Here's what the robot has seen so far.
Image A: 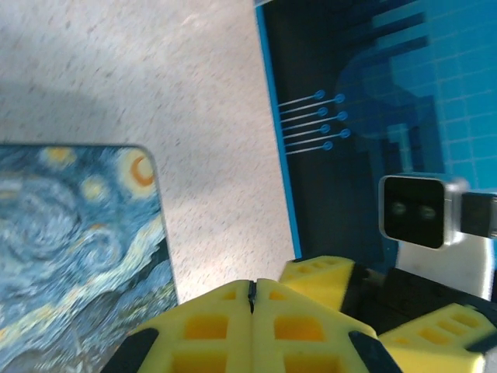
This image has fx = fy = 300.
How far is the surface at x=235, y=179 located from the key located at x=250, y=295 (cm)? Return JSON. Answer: {"value_cm": 38.2}
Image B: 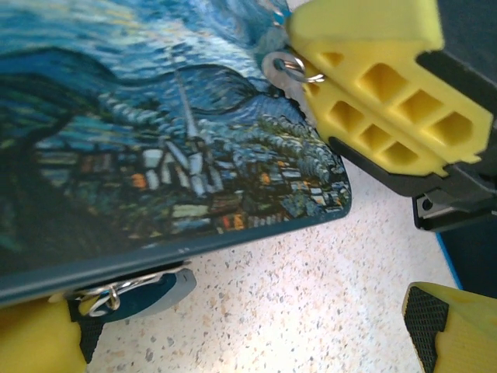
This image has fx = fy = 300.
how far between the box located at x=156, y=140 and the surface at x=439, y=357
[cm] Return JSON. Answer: {"value_cm": 8.7}
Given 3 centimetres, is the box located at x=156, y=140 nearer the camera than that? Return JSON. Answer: {"value": false}
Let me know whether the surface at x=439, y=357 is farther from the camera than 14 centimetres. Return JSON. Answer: {"value": false}
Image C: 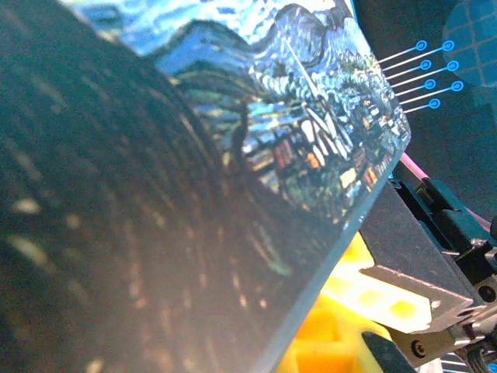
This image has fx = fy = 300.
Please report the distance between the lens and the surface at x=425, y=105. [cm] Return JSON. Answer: {"value_cm": 56.8}
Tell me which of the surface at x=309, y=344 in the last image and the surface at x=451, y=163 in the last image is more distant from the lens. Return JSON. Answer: {"value": "surface at x=451, y=163 in the last image"}
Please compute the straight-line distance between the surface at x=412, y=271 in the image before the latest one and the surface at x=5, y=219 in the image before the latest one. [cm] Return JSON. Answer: {"value_cm": 38.5}
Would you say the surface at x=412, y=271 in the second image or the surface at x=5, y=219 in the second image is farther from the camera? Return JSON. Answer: {"value": "surface at x=412, y=271 in the second image"}
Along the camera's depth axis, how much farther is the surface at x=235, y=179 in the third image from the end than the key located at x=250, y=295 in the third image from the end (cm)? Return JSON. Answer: {"value_cm": 37.9}
